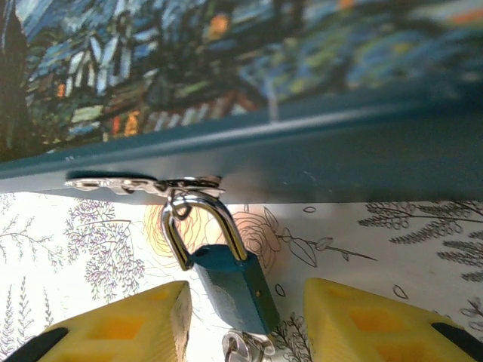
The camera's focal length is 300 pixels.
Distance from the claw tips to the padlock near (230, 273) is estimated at 1.4 cm.
